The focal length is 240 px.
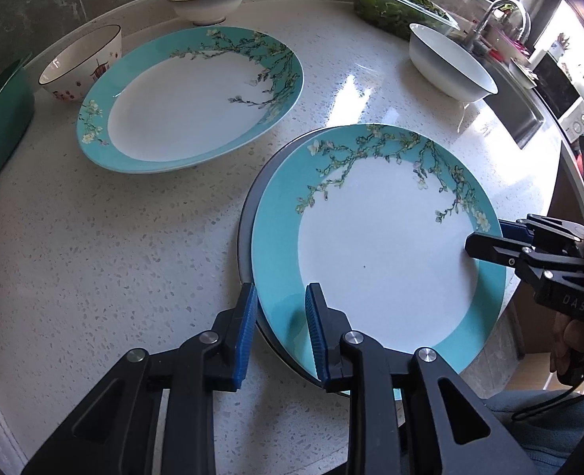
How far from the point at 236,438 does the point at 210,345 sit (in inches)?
3.50

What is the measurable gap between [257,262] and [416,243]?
0.104 m

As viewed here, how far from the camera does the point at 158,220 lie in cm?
13.4

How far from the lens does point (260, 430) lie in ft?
0.349

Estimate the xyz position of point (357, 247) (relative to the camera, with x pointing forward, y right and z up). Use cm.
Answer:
(14.1, 3.9, -0.6)

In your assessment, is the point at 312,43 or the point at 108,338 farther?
the point at 312,43

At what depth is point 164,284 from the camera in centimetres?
12.3

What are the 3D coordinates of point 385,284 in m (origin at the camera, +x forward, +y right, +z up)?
(0.135, 0.056, -0.028)

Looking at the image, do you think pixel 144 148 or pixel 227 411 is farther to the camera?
pixel 144 148

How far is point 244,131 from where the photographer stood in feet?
0.508

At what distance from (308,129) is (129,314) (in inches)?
6.82

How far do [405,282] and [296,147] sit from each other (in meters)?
0.105

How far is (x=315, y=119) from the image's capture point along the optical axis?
0.556 ft

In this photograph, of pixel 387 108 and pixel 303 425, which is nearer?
pixel 303 425

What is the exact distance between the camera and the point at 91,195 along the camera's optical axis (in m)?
0.132

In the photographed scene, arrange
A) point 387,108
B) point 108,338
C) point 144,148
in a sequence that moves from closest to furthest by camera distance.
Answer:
point 108,338 → point 144,148 → point 387,108

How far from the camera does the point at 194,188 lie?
0.470 ft

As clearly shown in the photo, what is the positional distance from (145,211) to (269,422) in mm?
150

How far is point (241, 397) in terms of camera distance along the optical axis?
0.369ft

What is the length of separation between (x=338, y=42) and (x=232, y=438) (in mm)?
387

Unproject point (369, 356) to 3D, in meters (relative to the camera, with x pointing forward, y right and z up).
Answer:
(0.063, 0.023, -0.036)

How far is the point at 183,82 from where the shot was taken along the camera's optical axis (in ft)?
0.541

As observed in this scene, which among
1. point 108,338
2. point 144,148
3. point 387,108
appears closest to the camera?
point 108,338
